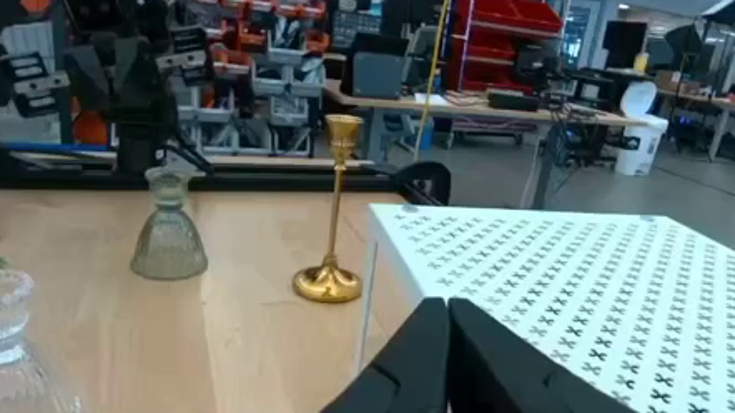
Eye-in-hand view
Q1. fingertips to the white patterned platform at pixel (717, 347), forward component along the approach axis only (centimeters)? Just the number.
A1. 8.9

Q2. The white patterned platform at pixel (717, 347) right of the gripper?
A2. yes

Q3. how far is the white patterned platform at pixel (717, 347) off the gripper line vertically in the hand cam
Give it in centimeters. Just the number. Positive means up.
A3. -6.5

